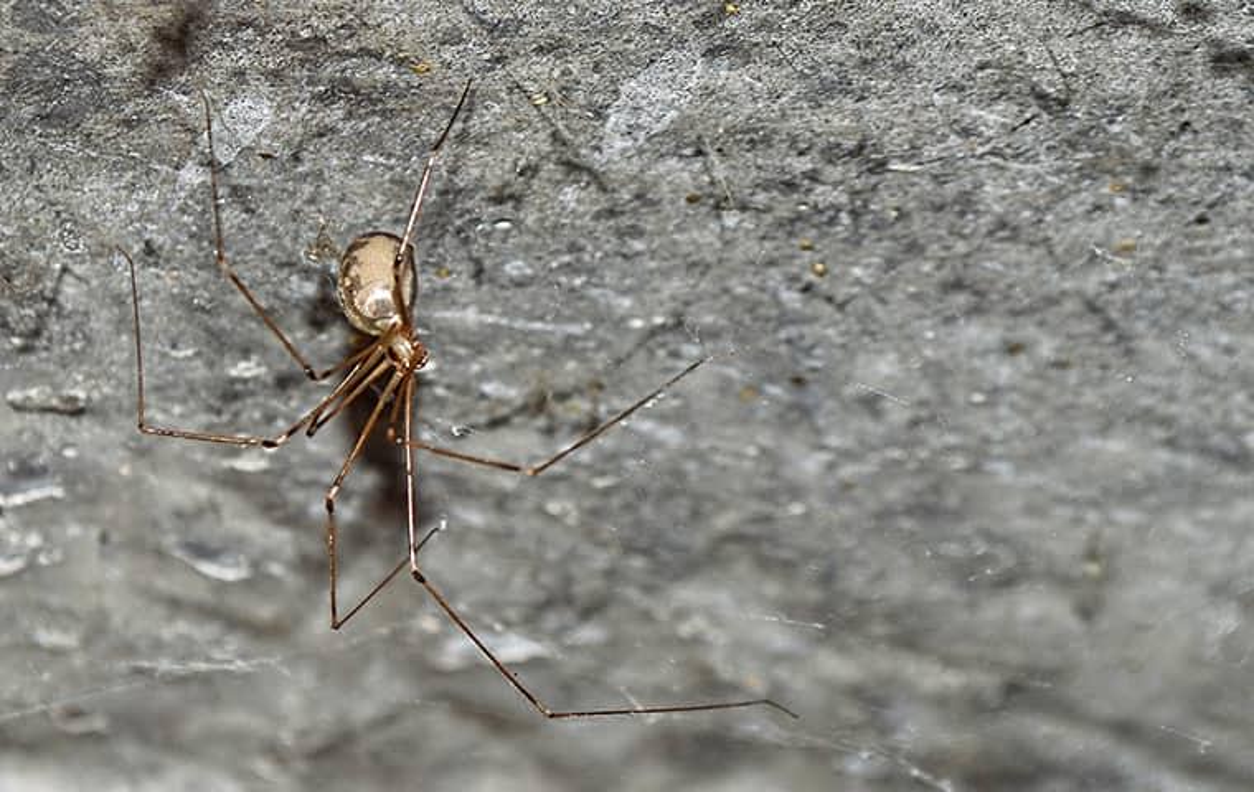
[request] Tell me if the cellar spider at (391, 388) would slide into a 3 inches opening without touching the sides. Answer yes or no.
[reply] yes
[request] What's the z-distance of the cellar spider at (391, 388) from the camera? Answer in a sentence.
[reply] The cellar spider at (391, 388) sits about 5.7 inches away.
